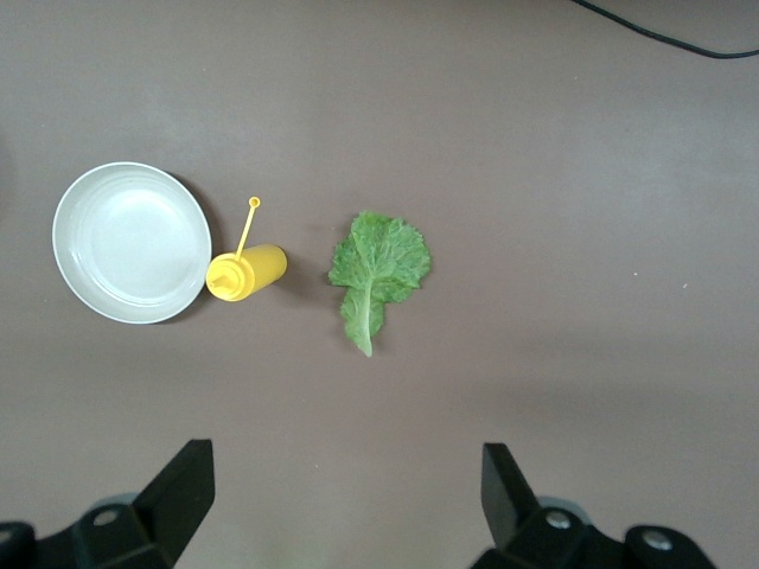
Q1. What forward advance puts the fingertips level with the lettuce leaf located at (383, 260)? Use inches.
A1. About 15.9 inches

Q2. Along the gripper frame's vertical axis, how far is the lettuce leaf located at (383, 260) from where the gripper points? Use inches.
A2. Up: 1.8 inches

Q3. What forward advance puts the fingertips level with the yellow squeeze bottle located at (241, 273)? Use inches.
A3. About 11.0 inches

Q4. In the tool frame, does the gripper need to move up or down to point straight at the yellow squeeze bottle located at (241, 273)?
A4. Up

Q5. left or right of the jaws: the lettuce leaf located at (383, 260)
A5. Right

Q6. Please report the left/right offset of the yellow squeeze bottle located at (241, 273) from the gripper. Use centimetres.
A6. Left: 12.1 centimetres

